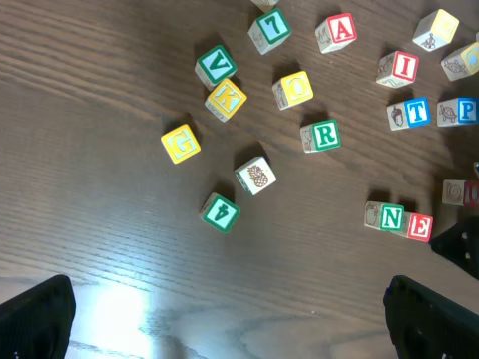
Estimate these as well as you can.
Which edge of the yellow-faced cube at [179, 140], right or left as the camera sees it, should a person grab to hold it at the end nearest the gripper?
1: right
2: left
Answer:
1
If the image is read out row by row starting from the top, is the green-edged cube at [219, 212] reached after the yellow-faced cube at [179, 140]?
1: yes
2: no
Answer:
1
